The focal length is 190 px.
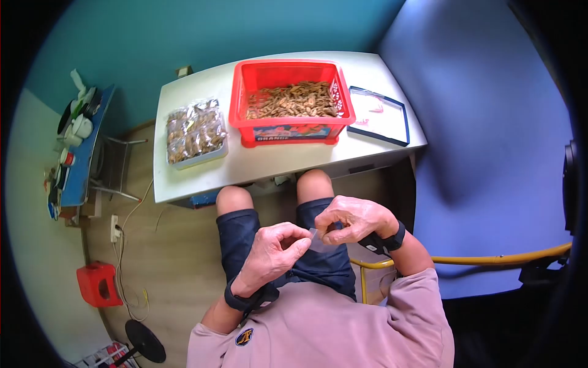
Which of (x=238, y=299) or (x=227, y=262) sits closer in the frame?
(x=238, y=299)

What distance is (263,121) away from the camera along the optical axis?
1.369 feet

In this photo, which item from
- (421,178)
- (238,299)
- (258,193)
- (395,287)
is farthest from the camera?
(258,193)

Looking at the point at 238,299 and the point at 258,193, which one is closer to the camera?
the point at 238,299

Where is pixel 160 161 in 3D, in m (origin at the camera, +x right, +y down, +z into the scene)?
(-0.403, -0.079, 0.479)

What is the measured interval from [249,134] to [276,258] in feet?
1.122

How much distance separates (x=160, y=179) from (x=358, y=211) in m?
0.537

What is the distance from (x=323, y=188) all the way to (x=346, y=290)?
27.7 centimetres

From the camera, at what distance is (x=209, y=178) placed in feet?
1.602

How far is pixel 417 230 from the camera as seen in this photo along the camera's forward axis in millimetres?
572

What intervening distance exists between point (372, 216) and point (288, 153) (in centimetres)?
30.2

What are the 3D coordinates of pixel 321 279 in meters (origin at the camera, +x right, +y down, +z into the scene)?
(0.080, 0.240, 0.444)

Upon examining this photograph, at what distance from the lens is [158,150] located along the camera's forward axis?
48.6cm

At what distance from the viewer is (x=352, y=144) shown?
1.732ft

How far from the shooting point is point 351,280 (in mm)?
463

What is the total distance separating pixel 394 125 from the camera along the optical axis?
21.26 inches

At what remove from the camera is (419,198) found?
573 millimetres

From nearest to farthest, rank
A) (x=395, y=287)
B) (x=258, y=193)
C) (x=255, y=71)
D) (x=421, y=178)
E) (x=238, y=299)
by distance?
(x=238, y=299) → (x=395, y=287) → (x=255, y=71) → (x=421, y=178) → (x=258, y=193)

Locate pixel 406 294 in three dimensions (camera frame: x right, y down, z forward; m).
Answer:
(0.212, 0.196, 0.255)

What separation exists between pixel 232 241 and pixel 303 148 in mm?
311

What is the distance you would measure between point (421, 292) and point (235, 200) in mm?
457

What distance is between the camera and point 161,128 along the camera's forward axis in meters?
0.494

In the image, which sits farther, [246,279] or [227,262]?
[227,262]
